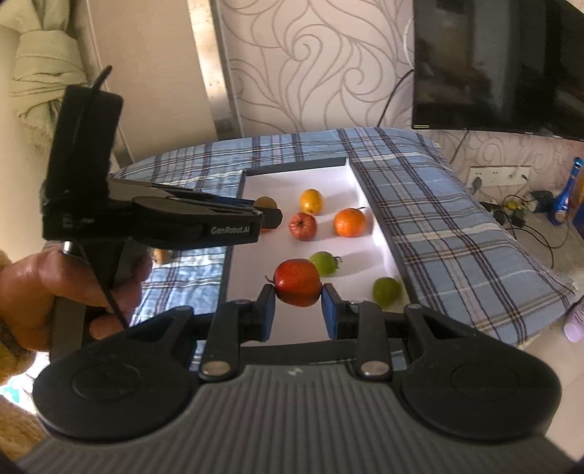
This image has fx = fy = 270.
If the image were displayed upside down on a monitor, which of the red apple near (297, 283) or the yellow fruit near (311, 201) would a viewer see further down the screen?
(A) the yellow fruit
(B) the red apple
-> (A) the yellow fruit
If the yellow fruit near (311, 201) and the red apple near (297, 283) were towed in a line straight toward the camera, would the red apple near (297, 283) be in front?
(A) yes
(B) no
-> (A) yes
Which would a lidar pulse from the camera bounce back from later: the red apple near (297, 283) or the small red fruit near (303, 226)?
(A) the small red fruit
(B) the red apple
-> (A) the small red fruit
